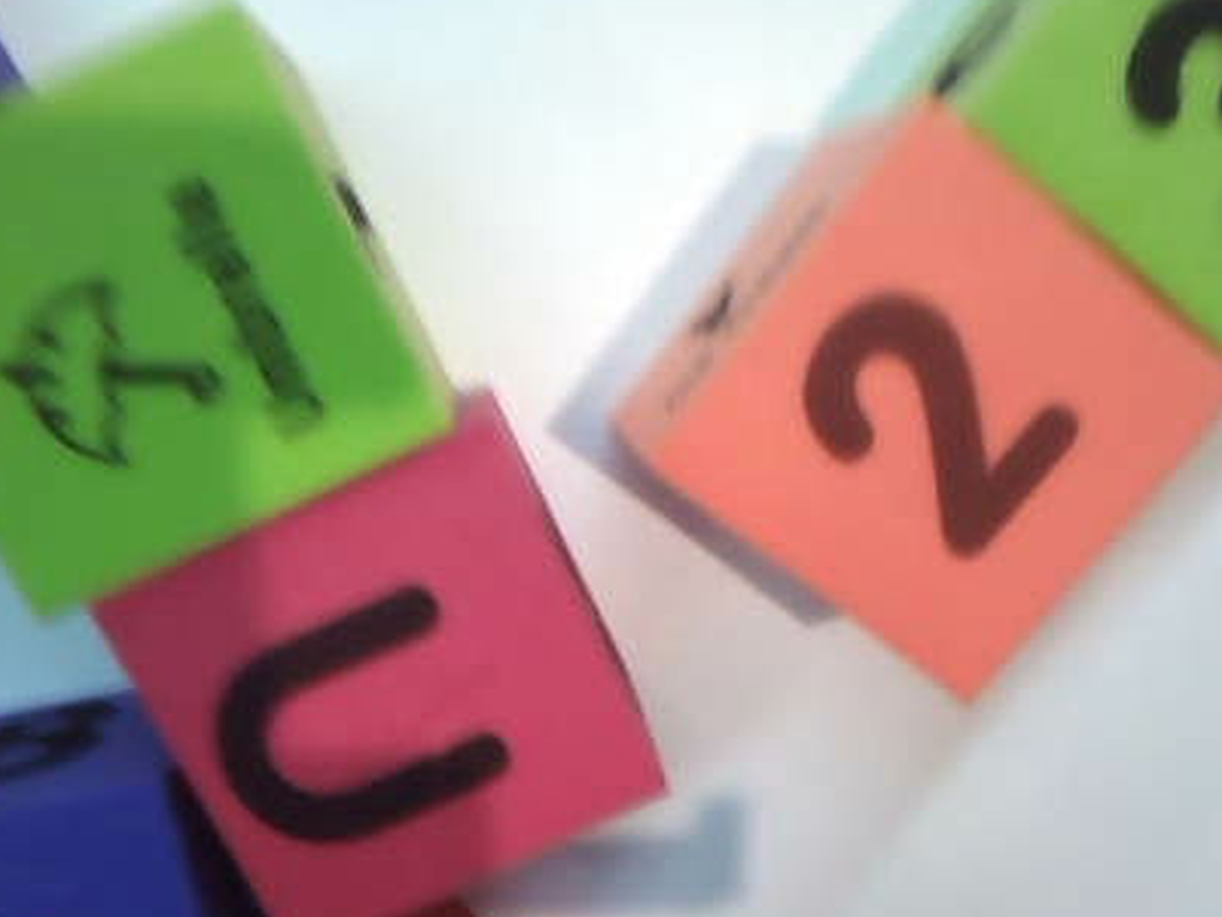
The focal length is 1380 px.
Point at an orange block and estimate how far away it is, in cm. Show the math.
Position in the image: (927, 397)
Edge pixels: (780, 561), (1072, 221)
Size in pixels = sqrt((1072 - 780)^2 + (561 - 221)^2) = 448 px
Real size: about 4.9 cm
Depth = focal length * real size / size in pixels = 1380 * 4.9 / 448 = 15.1 cm
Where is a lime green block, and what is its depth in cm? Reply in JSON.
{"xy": [120, 290], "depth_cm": 14.7}
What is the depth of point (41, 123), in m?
0.14
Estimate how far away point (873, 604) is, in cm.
16.2
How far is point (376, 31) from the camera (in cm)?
18.8
